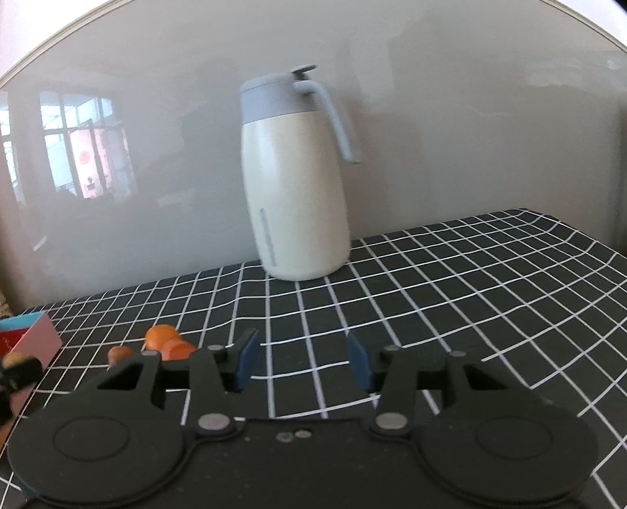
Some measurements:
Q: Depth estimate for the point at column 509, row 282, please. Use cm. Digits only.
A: 29.6
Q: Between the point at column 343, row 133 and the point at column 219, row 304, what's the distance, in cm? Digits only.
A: 24.9
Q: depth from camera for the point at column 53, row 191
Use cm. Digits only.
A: 40.0
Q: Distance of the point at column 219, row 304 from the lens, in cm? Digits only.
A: 36.0
